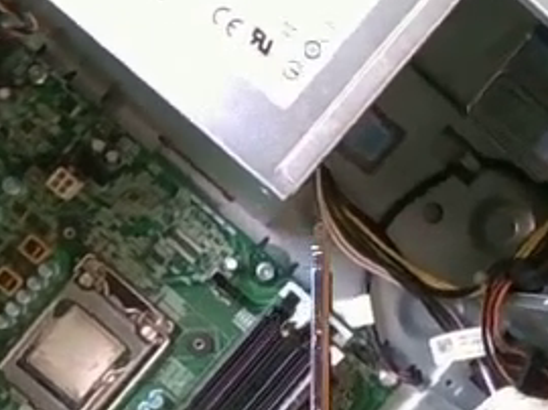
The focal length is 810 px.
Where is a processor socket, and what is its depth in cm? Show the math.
Location: (96, 339)
Endpoints: (35, 405), (136, 291)
Apparent size = sqrt((136 - 35)^2 + (405 - 291)^2) = 152 px
Actual size: about 6.7 cm
Distance = focal length * actual size / apparent size = 810 * 6.7 / 152 = 35.7 cm
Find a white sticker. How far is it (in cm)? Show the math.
Location: (455, 346)
Endpoints: (430, 352), (484, 341)
Apparent size = sqrt((484 - 430)^2 + (352 - 341)^2) = 55 px
Actual size: about 2.2 cm
Distance = focal length * actual size / apparent size = 810 * 2.2 / 55 = 32.4 cm
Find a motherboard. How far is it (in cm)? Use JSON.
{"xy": [27, 386], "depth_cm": 34.9}
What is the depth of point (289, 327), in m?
0.35
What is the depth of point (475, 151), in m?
0.36
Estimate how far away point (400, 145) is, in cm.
36.5
